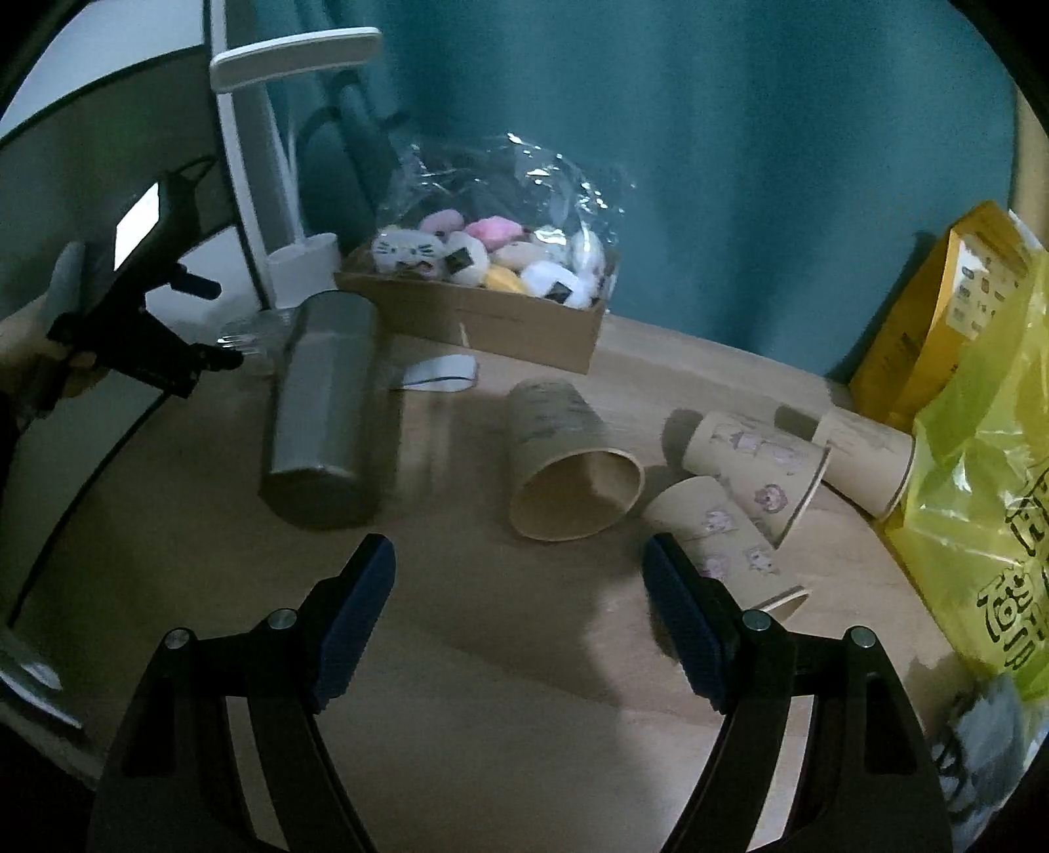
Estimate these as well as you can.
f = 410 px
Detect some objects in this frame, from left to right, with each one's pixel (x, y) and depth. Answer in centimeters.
gray metal cylinder: [330, 394], 20.7 cm
small plush toy: [393, 250], 29.6 cm
small plush toy: [442, 223], 30.8 cm
small plush toy: [467, 262], 30.2 cm
small plush toy: [494, 232], 30.8 cm
small plush toy: [501, 279], 30.8 cm
clear plastic bag: [513, 214], 30.5 cm
small plush toy: [516, 256], 31.3 cm
cardboard box: [547, 332], 31.2 cm
small plush toy: [547, 279], 31.3 cm
paper cup: [570, 480], 24.1 cm
small plush toy: [586, 249], 31.2 cm
paper cup: [717, 535], 16.1 cm
paper cup: [773, 474], 18.8 cm

